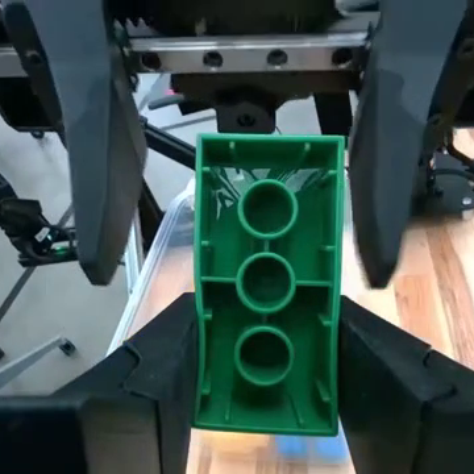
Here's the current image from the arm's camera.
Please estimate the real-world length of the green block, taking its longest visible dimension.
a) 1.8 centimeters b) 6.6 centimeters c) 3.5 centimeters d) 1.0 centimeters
b
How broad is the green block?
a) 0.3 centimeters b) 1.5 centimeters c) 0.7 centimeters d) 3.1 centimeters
d
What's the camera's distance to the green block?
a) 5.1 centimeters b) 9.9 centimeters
b
